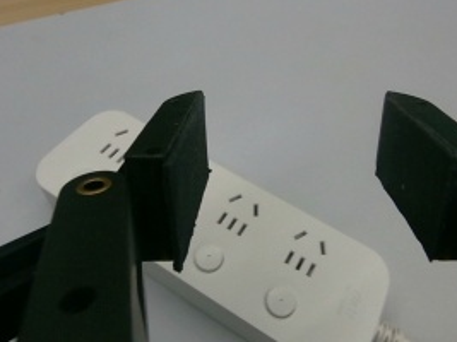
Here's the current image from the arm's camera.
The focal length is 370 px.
How far away does the round button at x=281, y=300 sit from the point where this was shot? (Unit: cm) Roughly is fine. Digits only.
=> 18
